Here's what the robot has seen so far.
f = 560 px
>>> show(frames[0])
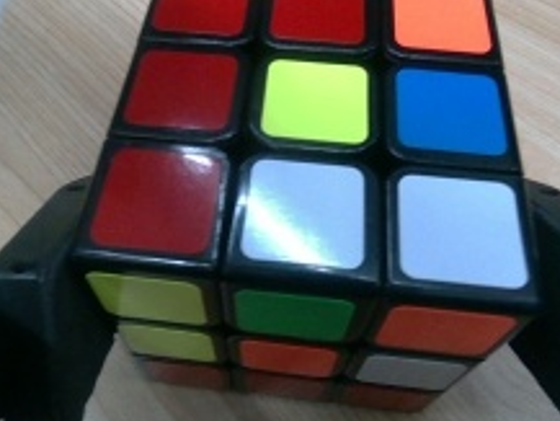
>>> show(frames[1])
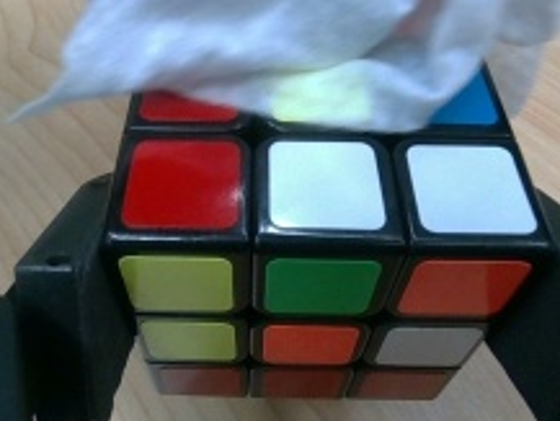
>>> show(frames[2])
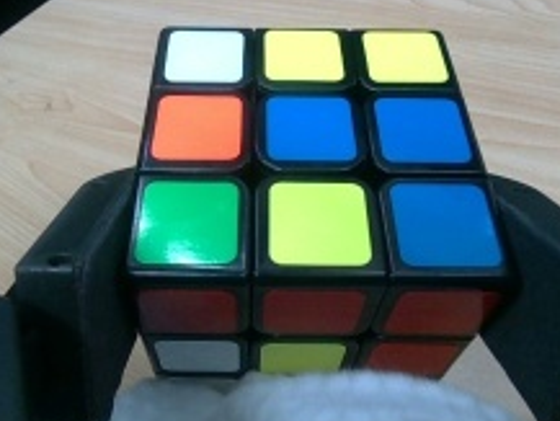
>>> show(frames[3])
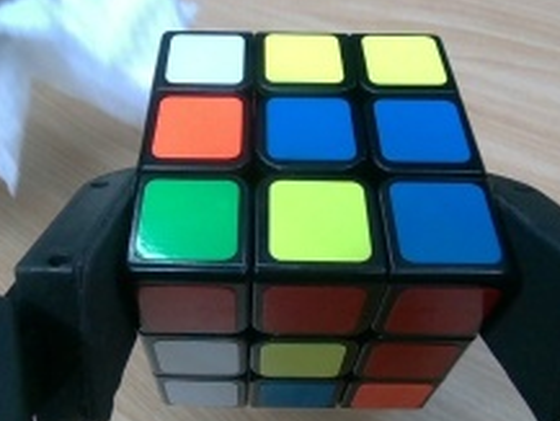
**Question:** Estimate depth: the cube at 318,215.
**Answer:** 7.4 centimeters

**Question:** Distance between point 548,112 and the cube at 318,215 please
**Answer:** 19.3 centimeters

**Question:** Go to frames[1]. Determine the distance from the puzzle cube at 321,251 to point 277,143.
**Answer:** 1.5 centimeters

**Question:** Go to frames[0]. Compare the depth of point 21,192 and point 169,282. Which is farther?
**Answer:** Point 21,192

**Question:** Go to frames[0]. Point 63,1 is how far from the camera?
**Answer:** 17.1 centimeters

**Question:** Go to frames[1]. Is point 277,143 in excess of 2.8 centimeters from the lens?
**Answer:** Yep

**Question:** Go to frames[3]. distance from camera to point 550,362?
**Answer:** 7.0 centimeters

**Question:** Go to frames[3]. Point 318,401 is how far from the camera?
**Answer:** 10.5 centimeters

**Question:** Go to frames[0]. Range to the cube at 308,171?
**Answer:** 6.5 centimeters

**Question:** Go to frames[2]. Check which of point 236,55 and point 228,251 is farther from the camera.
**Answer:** Point 236,55

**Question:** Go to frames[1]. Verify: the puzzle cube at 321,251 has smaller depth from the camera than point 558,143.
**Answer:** Yep

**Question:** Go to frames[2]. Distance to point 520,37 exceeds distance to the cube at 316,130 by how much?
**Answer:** 23.4 centimeters

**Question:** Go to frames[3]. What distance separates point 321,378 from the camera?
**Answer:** 9.6 centimeters

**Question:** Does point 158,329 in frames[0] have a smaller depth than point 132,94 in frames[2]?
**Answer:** Yep

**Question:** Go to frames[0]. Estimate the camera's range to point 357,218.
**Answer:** 6.2 centimeters

